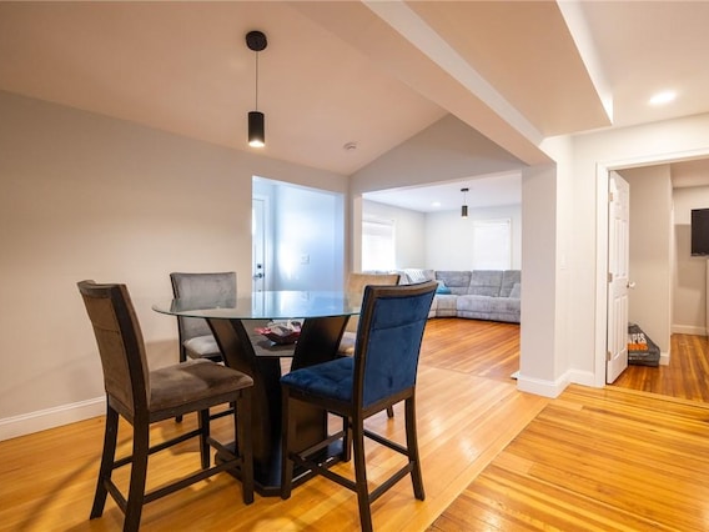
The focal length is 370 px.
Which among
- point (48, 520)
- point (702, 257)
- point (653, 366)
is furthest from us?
point (702, 257)

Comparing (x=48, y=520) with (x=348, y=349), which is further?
(x=348, y=349)

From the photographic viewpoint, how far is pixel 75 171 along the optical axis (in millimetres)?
2610

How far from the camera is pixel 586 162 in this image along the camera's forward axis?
322 centimetres

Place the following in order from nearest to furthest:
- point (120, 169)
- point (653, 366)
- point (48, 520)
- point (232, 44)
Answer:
point (48, 520) < point (232, 44) < point (120, 169) < point (653, 366)

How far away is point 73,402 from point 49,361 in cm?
33

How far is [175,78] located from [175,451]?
238cm

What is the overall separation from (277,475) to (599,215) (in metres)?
3.22

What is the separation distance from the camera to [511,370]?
12.0 feet

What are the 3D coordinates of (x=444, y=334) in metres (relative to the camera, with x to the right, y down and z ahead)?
(1.40, 1.04, 5.53)

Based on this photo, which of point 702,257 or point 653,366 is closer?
point 653,366

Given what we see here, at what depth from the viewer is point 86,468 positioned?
2036mm

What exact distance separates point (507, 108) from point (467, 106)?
0.39 metres

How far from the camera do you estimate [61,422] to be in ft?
8.40

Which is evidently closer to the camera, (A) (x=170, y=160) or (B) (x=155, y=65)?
(B) (x=155, y=65)

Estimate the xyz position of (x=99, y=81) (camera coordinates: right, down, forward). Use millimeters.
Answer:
(-1637, -1186, 2435)

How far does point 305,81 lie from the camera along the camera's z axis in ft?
9.05

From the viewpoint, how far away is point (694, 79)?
2.24 metres

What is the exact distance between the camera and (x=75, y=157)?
2.61 metres

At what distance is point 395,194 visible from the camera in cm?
655

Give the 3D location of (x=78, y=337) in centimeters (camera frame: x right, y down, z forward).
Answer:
(-191, 50, 263)

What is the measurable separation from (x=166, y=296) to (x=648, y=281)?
4968 millimetres

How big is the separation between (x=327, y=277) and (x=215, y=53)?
110 inches
